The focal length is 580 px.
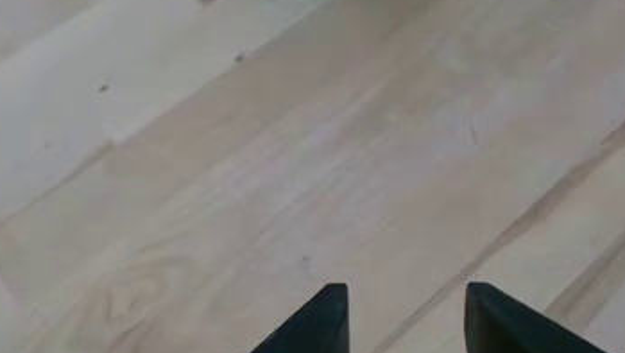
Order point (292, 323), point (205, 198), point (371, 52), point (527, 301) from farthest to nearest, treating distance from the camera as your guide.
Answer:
point (371, 52) > point (205, 198) > point (527, 301) > point (292, 323)

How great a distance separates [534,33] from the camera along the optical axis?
1.256 ft

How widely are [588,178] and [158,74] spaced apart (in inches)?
10.84

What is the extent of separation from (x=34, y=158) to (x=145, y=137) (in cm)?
6.6

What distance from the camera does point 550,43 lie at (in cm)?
38.0

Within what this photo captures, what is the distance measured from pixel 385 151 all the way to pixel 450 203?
5.0 cm

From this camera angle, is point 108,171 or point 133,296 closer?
point 133,296

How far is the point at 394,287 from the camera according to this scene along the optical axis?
1.065ft

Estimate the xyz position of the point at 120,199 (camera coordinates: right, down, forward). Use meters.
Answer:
(-0.111, 0.014, 0.346)

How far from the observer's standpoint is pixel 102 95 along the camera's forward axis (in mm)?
370

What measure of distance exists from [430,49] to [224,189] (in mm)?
161

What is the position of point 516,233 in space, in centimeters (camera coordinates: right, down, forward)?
(12.1, 3.4, 33.5)

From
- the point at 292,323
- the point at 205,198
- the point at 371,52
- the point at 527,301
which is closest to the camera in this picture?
the point at 292,323

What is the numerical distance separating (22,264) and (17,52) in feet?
0.45

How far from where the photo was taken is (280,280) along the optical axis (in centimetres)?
32.7

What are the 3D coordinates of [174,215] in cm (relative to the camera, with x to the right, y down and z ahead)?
(-7.9, 2.3, 34.2)

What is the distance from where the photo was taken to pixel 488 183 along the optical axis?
0.35 m

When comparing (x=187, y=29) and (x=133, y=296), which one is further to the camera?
(x=187, y=29)

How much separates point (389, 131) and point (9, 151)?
22.9cm

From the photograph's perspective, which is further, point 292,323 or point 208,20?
point 208,20

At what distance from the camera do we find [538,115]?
1.187ft

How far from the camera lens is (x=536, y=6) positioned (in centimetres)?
39.0

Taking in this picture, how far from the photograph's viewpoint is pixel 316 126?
361 millimetres
